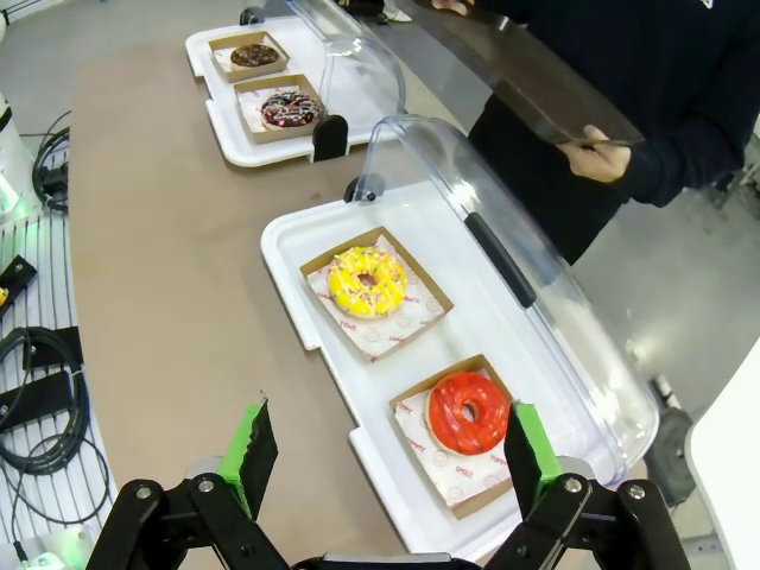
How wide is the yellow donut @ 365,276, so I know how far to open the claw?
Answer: about 95 millimetres
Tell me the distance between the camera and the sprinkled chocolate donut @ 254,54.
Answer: about 701 millimetres
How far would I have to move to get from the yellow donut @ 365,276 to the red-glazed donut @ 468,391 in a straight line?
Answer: about 181 millimetres
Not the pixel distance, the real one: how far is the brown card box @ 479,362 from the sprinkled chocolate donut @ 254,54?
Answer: about 676 millimetres
